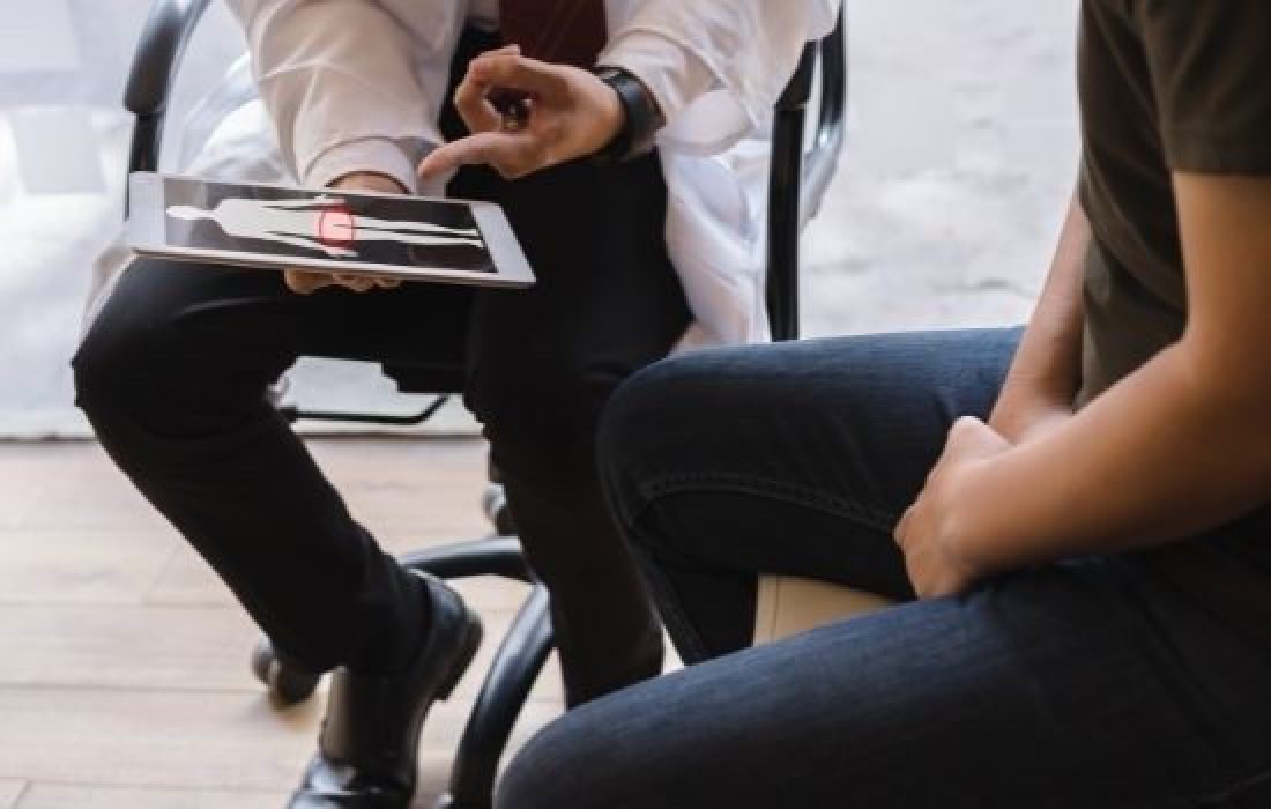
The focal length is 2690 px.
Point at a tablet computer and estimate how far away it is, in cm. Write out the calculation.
Pixel: (322, 232)
Edges: (132, 213), (521, 250)
Size in the image = √((521 − 132)² + (250 − 213)²) = 391 px
Real size ≈ 23.1 cm
Distance = focal length × real size / size in the image = 2690 × 23.1 / 391 = 158.9 cm
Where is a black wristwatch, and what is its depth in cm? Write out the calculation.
Pixel: (636, 116)
Edges: (625, 70), (634, 158)
Size in the image = √((634 − 625)² + (158 − 70)²) = 88 px
Real size ≈ 5.6 cm
Distance = focal length × real size / size in the image = 2690 × 5.6 / 88 = 171.2 cm
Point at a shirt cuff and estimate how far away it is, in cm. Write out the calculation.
Pixel: (363, 160)
Edges: (301, 174), (414, 160)
Size in the image = √((414 − 301)² + (174 − 160)²) = 114 px
Real size ≈ 7.3 cm
Distance = focal length × real size / size in the image = 2690 × 7.3 / 114 = 172.3 cm
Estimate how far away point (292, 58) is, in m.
1.767
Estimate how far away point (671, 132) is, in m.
1.765
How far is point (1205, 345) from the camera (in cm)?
125.8
